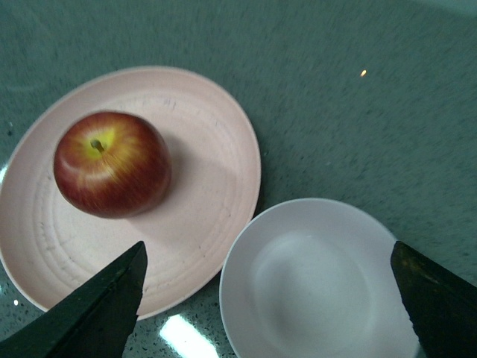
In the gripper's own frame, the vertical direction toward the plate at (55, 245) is down.
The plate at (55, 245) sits 220mm from the gripper's fingertips.
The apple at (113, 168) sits 132mm from the gripper's fingertips.
